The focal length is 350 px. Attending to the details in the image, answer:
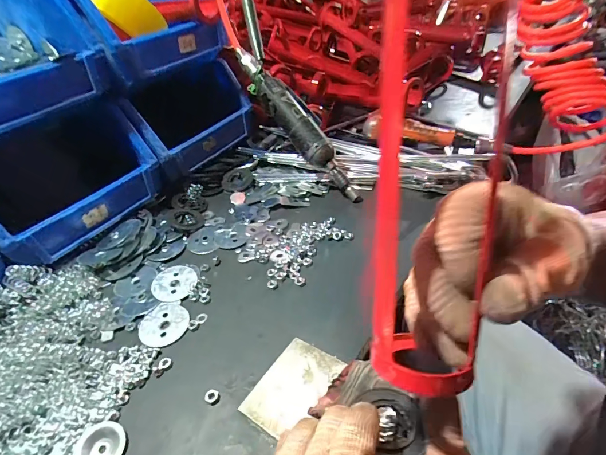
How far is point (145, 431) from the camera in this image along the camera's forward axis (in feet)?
0.879

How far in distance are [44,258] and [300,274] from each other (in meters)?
0.288

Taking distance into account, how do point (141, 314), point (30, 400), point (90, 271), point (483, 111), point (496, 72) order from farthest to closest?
point (496, 72)
point (483, 111)
point (90, 271)
point (141, 314)
point (30, 400)

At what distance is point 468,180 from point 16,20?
24.23 inches

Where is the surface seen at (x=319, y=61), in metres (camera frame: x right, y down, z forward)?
(0.036, -0.353, 0.752)

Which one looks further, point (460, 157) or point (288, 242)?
point (460, 157)

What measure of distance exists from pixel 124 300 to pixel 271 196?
0.228 m

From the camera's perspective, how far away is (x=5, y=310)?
0.349 m

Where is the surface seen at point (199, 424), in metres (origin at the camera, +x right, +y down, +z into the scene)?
(-0.079, 0.149, 0.267)

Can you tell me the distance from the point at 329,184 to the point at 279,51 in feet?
1.322

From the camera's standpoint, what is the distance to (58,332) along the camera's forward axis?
34.2 centimetres

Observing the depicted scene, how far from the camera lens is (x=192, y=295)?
14.66 inches

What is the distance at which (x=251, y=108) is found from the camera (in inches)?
24.41

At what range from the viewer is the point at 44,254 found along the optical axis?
39.4 centimetres

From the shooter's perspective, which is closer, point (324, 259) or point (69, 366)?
point (69, 366)

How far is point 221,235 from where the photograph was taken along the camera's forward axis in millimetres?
448

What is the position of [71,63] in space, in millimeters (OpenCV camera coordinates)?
(-259, -183, 395)

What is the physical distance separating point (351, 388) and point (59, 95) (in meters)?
0.437

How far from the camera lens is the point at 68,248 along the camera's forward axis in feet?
1.375

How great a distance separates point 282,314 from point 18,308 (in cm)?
26.5

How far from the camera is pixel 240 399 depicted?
279mm

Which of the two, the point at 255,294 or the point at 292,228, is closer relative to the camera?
the point at 255,294

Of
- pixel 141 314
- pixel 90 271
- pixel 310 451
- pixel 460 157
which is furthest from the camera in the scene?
pixel 460 157
